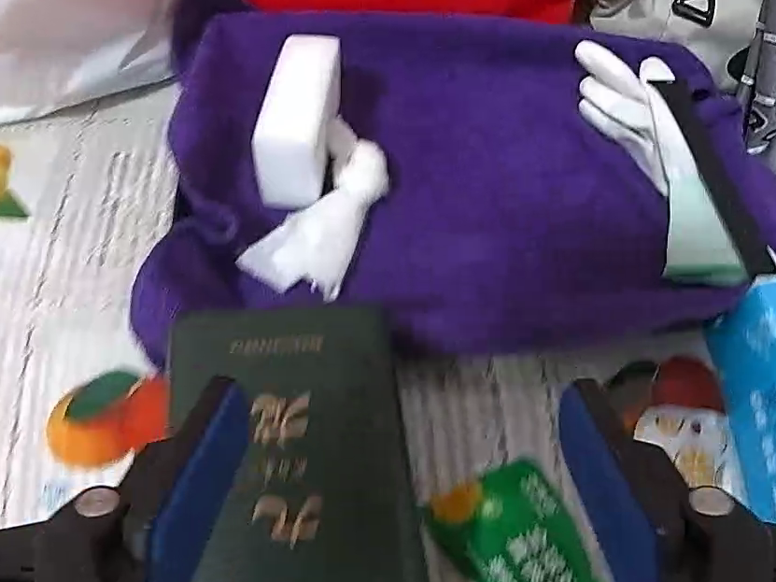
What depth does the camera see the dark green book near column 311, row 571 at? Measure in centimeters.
14.6cm
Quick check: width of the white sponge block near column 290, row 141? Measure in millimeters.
32mm
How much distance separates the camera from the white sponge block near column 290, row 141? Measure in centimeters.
24.9cm
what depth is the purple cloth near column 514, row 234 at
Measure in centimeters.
29.3cm
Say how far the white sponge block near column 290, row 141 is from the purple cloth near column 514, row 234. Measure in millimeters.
123mm
